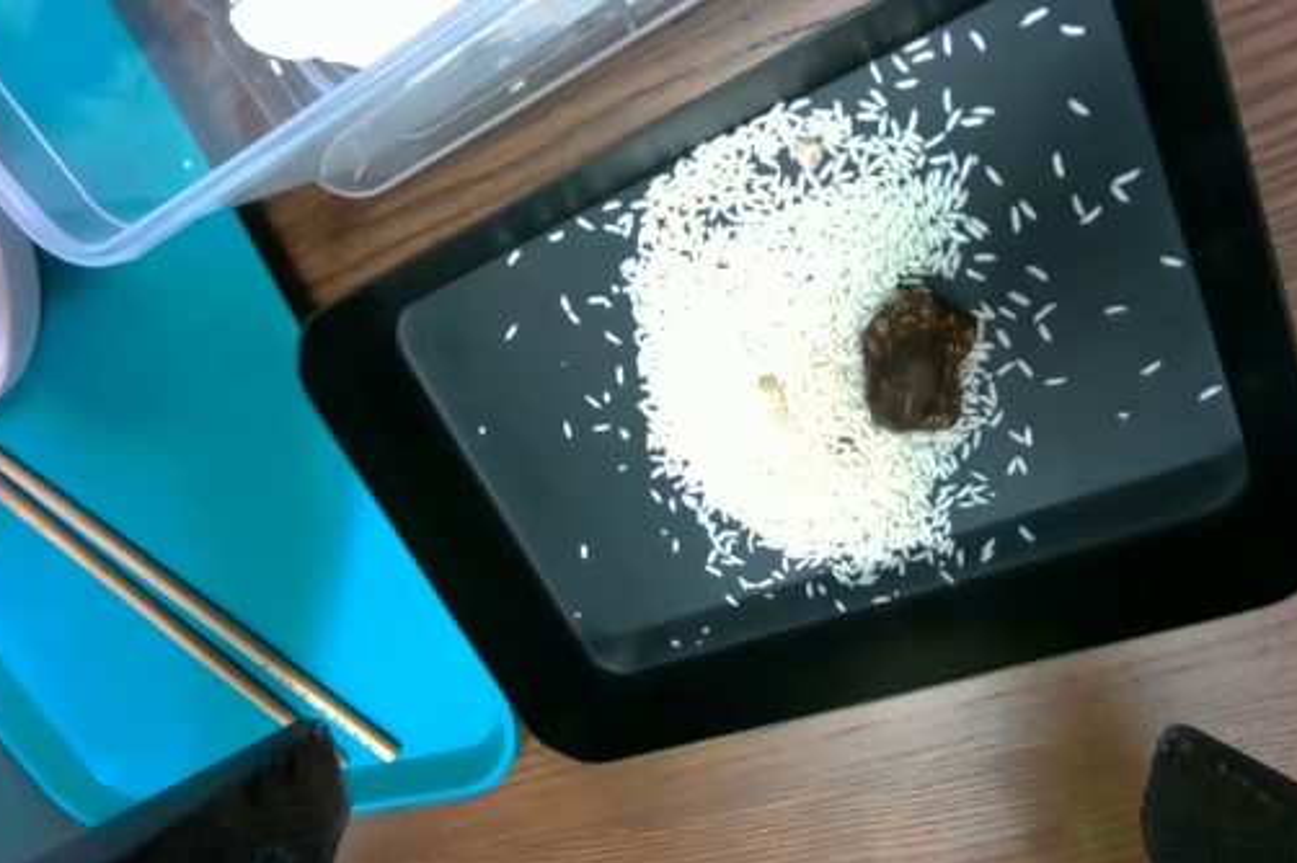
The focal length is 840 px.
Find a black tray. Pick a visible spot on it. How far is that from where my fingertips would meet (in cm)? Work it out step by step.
Where the fingertips would meet: at (737, 769), depth ≈ 9.5 cm
Black tray: at (1163, 528), depth ≈ 26.8 cm
Forward = object depth - fingertip depth = 26.8 - 9.5 = 17.3 cm
Right of the fingertips ≈ 13.7 cm
Down from the fingertips ≈ -1.3 cm
Distance = √(forward² + right² + down²) = √(17.3² + 13.7² + (-1.3)²) = 22.1 cm
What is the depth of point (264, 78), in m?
0.260
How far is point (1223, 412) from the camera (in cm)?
25.1
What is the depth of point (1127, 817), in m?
0.323
